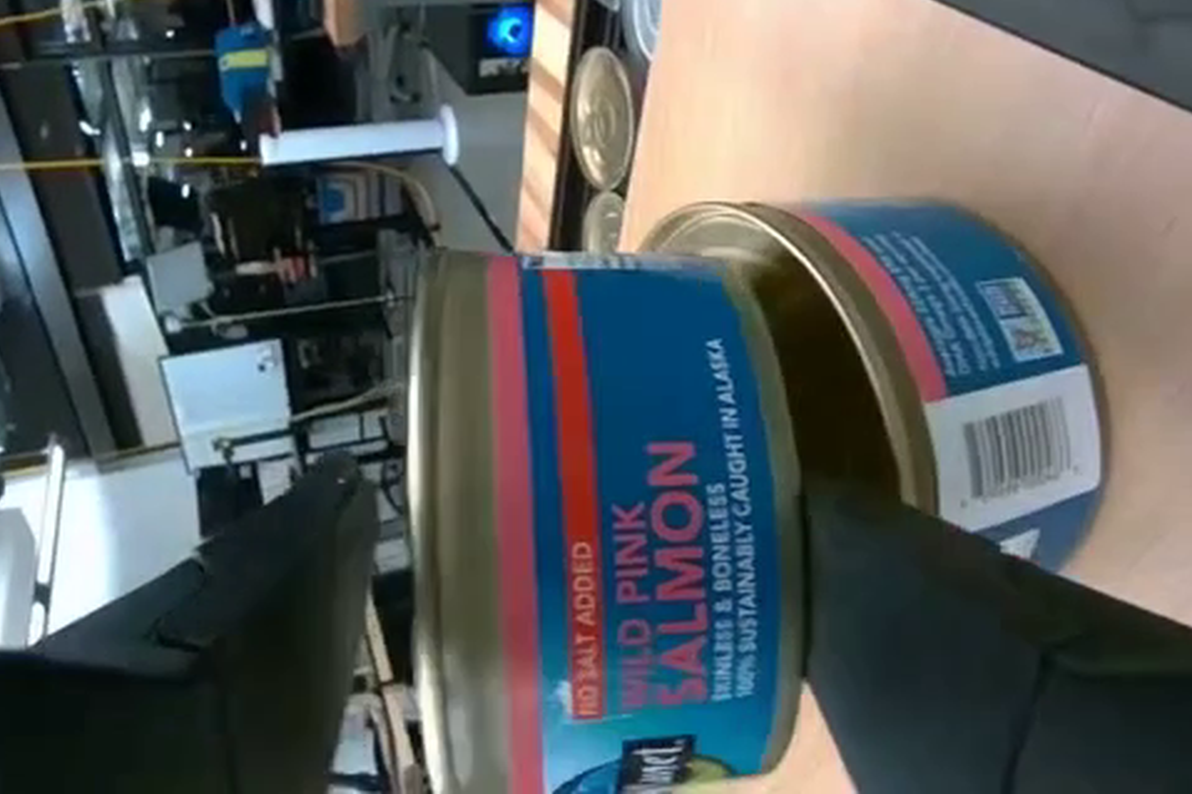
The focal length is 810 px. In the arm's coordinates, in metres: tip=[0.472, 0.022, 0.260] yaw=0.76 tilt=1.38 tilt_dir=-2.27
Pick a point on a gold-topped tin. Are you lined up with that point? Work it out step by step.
Gold-topped tin: at (934, 347)
Where the gripper would land if lowered straight down: (960, 446)
Gap right in the image ≈ -0.006 m
Gap up in the image ≈ 0.014 m
Image right, in the arm's axes = (cos(yaw), sin(yaw)) = (cos(0.76), sin(0.76)) = (0.725, 0.689)
Image up, in the arm's axes = (-sin(yaw), cos(yaw)) = (-0.689, 0.725)
Move = gap right × image right + gap up × image up = -0.006 × (0.725, 0.689) + 0.014 × (-0.689, 0.725) = (-0.014, 0.006) m
Goal = tip + move = (0.472, 0.022) + (-0.014, 0.006) = (0.458, 0.028) m
Distance to move = √((-0.014)² + 0.006²) = 0.015 m
Lined up (within 0.02 m)? 0.015 < 0.02, so yes
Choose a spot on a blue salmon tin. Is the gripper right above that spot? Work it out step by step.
Blue salmon tin: at (608, 531)
Where the gripper would land if lowered straight down: (960, 446)
Gap right in the image ≈ 0.019 m (measured parallel to the ground, though from here the point appears left of the landing spot)
Gap up in the image ≈ 0.008 m (measured parallel to the ground, though from here the point appears below the landing spot)
Image right, in the arm's axes = (cos(yaw), sin(yaw)) = (cos(0.76), sin(0.76)) = (0.725, 0.689)
Image up, in the arm's axes = (-sin(yaw), cos(yaw)) = (-0.689, 0.725)
Move = gap right × image right + gap up × image up = 0.019 × (0.725, 0.689) + 0.008 × (-0.689, 0.725) = (0.008, 0.019) m
Goal = tip + move = (0.472, 0.022) + (0.008, 0.019) = (0.480, 0.041) m
Distance to move = √(0.008² + 0.019²) = 0.021 m
Lined up (within 0.02 m)? 0.021 ≥ 0.02, so no
